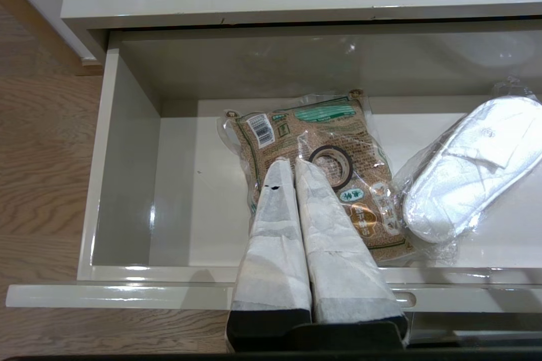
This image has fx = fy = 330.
Reading the image from right to left, which do you come to first, the black tape roll at 330,151 or the slipper at 496,144?
Answer: the slipper
If you nudge a selection box from the black tape roll at 330,151 to the slipper at 496,144 on this image using arrow keys, do you press right or left?
Answer: right
Swinging the camera right or left: which one points it more away from the drawer at 168,212?
Answer: right
